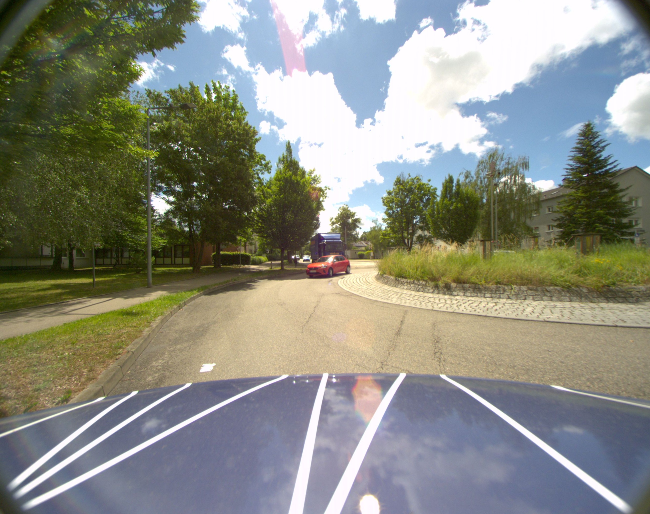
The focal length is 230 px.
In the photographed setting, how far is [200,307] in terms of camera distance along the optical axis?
7874 millimetres

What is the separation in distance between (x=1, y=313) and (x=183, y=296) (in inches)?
171

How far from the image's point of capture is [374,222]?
216ft

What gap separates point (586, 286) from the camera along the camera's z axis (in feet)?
21.1

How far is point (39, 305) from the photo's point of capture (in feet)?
24.3

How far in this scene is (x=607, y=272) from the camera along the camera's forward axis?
23.6 ft

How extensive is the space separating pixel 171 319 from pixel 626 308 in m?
12.0

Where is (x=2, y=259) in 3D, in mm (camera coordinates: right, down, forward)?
(-28461, -13, 20054)

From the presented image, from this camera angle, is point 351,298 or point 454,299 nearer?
point 454,299

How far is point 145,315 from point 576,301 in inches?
462

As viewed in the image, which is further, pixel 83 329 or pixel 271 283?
pixel 271 283

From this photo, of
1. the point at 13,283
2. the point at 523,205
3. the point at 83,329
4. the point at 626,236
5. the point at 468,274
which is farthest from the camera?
the point at 523,205

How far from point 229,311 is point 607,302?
34.7 feet

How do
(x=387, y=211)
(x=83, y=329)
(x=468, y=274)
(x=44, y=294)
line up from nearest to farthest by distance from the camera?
(x=83, y=329) < (x=468, y=274) < (x=44, y=294) < (x=387, y=211)

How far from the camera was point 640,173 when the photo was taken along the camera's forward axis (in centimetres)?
2966

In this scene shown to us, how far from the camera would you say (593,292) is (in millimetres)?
6171

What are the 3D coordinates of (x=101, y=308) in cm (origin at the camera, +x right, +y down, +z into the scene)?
(-705, 153, 715)

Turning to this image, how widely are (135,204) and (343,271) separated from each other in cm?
1338

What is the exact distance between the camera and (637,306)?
5.79 m

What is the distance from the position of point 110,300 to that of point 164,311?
11.2ft

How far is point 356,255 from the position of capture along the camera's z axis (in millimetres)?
73204

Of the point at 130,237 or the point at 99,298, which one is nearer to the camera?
the point at 99,298

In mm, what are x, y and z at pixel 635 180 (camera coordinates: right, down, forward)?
(40388, -10342, 29785)
